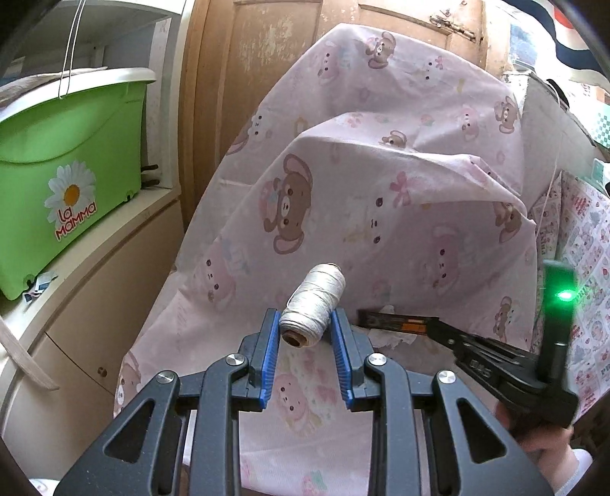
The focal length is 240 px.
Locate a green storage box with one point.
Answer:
(57,191)

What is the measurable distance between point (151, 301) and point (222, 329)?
34.1cm

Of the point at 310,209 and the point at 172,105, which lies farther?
the point at 172,105

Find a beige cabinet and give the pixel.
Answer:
(95, 290)

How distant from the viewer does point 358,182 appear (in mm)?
189

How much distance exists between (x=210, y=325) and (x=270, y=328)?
0.167 meters

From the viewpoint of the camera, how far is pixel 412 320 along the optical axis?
9.25 inches

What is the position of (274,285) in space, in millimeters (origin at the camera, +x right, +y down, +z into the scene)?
(-31, 35, 257)

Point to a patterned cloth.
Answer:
(587, 267)

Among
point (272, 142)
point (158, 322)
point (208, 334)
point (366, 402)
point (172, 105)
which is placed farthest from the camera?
point (172, 105)

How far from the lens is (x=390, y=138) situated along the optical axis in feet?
0.949

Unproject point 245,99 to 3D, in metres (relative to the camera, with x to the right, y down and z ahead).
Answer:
(-0.148, -0.398, 0.494)

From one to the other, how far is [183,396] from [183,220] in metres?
0.570

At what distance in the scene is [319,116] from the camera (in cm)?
32.4

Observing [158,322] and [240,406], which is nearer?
[240,406]

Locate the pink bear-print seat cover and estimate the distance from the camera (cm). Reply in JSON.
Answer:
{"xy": [381, 214], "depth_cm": 17.9}

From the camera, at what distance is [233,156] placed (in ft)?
0.952

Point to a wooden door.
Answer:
[267,50]

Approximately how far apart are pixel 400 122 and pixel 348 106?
9.1cm

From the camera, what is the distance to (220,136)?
1.839 ft

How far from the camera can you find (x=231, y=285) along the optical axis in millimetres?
251

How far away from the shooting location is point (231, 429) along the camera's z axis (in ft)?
0.164
